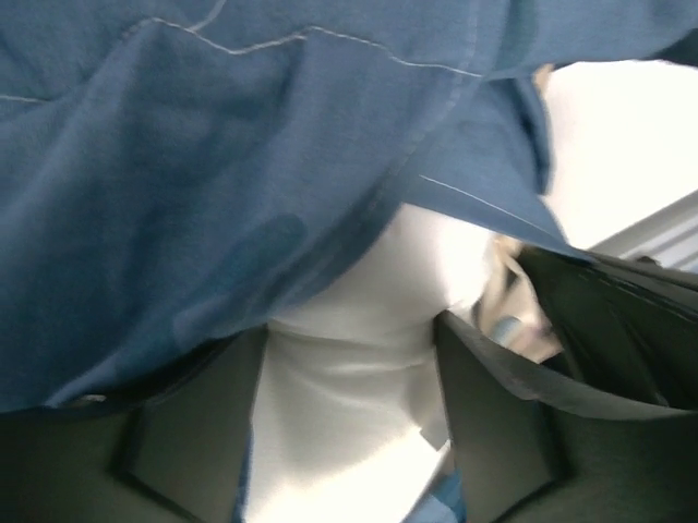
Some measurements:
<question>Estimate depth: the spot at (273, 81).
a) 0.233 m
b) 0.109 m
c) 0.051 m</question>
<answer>b</answer>
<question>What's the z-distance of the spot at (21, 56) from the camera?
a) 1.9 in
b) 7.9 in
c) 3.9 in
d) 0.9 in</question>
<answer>c</answer>
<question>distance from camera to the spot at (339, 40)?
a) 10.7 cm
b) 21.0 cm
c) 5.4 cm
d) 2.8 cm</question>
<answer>a</answer>
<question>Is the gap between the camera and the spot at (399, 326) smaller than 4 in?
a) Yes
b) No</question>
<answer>b</answer>
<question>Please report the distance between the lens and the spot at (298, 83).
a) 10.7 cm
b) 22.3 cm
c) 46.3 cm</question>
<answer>a</answer>
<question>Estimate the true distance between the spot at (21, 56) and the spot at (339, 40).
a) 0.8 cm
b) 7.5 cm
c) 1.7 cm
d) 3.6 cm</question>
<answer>b</answer>
